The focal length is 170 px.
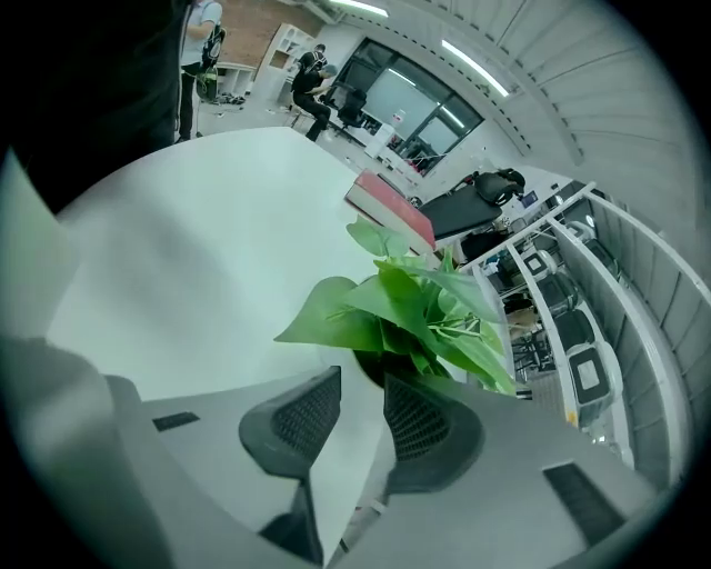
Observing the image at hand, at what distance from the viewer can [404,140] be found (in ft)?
10.079

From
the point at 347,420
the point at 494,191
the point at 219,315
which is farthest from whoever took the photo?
the point at 494,191

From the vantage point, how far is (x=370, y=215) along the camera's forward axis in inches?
15.72

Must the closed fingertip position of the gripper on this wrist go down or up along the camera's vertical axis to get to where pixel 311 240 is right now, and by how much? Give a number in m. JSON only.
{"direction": "up", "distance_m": 0.128}

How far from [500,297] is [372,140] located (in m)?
3.526

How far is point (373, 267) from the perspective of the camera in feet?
1.068

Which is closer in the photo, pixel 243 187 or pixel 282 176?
pixel 243 187

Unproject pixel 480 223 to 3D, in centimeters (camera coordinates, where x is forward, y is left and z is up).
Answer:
(56.8, -49.3, 25.1)

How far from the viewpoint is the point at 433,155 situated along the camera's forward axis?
319.1 cm

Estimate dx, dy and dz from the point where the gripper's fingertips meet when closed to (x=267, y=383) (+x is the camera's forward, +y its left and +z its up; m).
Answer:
(0.041, 0.089, -0.050)

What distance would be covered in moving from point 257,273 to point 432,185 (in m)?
4.351

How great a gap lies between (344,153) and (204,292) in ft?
10.857

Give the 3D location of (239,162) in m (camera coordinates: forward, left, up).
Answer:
(0.248, 0.240, 0.247)

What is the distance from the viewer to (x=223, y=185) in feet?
0.692

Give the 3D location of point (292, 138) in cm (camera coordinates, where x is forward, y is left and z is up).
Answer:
(39.5, 20.3, 45.3)

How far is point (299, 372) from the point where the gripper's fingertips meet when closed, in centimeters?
10.0

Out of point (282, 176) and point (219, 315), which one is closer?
point (219, 315)

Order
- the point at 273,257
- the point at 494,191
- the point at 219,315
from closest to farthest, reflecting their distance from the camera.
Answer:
the point at 219,315 → the point at 273,257 → the point at 494,191

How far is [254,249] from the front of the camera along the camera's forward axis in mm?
204

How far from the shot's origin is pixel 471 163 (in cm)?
271.9

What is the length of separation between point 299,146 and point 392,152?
12.246 feet

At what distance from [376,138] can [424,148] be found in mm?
1314

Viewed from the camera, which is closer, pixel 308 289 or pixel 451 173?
pixel 308 289

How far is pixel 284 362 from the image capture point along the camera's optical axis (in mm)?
168

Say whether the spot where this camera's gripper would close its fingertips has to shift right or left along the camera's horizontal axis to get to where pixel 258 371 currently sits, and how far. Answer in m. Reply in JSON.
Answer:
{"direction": "left", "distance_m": 0.098}

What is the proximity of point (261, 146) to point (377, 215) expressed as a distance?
34.2 centimetres

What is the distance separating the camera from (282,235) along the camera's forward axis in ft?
0.786
